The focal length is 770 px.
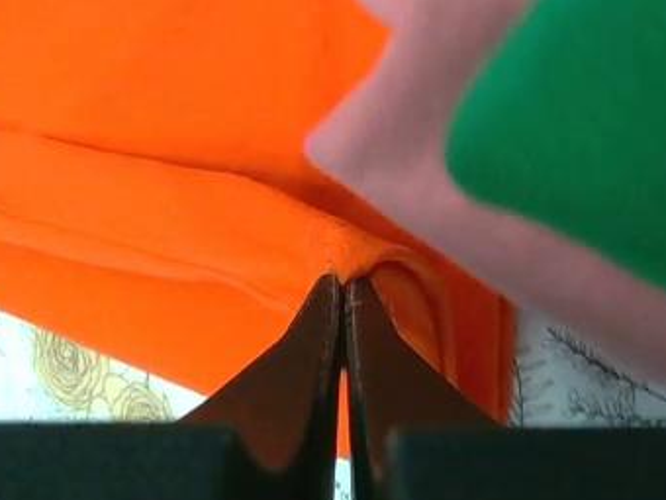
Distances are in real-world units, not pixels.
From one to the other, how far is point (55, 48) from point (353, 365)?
0.658 ft

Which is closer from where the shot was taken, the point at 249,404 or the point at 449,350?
the point at 249,404

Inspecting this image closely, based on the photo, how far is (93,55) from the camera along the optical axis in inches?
9.76

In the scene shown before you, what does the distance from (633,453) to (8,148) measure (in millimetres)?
258

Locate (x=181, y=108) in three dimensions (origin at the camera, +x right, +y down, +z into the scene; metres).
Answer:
(-0.045, -0.042, 0.230)

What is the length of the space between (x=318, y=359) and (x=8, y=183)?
0.182 metres

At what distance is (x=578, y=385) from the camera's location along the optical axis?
17.8cm

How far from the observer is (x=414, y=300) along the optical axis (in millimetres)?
168

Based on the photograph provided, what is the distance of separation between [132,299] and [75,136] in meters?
0.061

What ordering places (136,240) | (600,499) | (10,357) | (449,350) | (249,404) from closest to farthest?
(600,499) < (249,404) < (449,350) < (136,240) < (10,357)

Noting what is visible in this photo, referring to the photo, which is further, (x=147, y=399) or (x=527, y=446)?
(x=147, y=399)

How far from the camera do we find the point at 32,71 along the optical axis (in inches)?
10.43

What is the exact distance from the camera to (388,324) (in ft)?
0.385

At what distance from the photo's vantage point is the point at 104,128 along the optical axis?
0.815 feet

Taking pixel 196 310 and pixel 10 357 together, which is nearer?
pixel 196 310

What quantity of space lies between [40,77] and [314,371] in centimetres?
20.6

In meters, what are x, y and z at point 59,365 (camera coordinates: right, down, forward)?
(-0.099, 0.042, 0.285)

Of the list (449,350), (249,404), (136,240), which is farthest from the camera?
(136,240)

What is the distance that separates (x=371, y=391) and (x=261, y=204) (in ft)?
0.364

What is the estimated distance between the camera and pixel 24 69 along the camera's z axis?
0.875 ft

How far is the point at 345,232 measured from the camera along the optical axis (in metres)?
0.169

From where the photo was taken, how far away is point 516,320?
184mm

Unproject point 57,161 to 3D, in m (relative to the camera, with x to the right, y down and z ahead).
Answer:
(-0.086, -0.028, 0.241)
